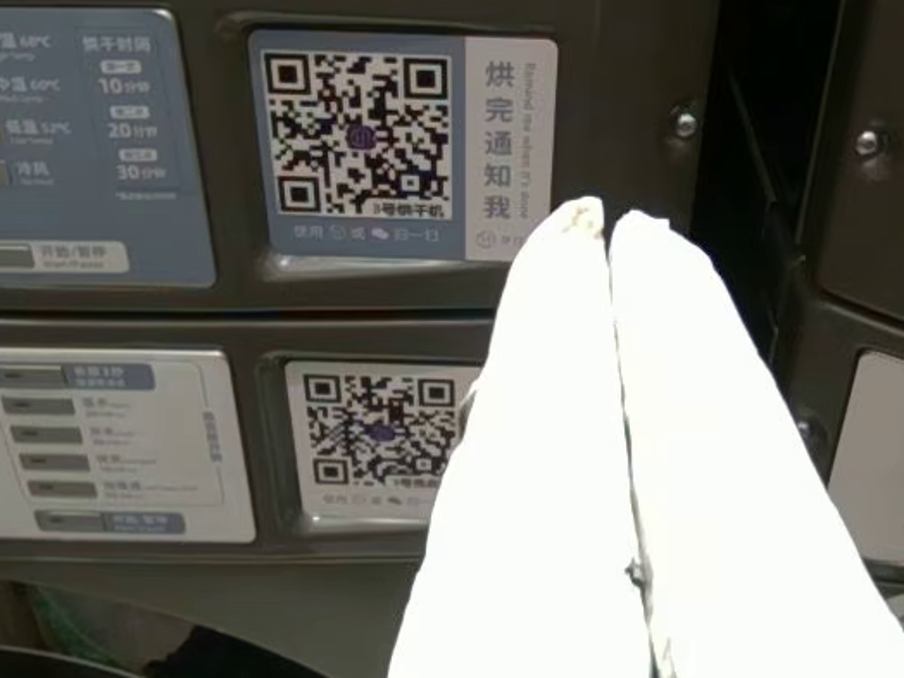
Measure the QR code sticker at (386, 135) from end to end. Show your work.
Real size ≈ 6.2 cm
Endpoints: (269, 132), (452, 137)
Size in the image = √((452 − 269)² + (137 − 132)²) = 183 px
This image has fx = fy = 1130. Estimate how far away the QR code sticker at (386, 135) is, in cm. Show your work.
Depth = focal length × real size ÷ size in the image = 1130 × 6.2 ÷ 183 = 38.3 cm
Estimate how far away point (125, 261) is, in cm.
40.8
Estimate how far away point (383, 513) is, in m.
0.495
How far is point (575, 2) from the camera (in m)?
0.359
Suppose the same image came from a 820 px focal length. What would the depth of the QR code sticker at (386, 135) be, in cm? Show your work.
Depth = focal length × real size ÷ size in the image = 820 × 6.2 ÷ 183 = 27.8 cm
